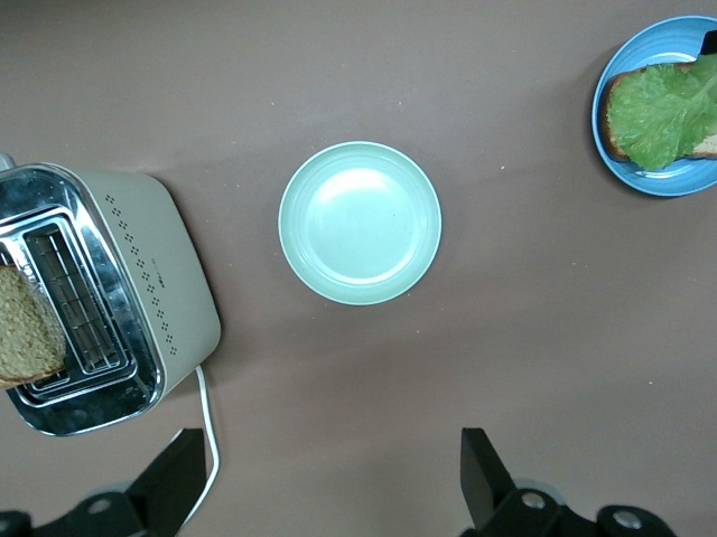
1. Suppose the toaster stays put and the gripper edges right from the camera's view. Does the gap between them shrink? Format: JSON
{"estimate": "no"}
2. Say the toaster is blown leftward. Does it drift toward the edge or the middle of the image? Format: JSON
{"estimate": "the edge"}
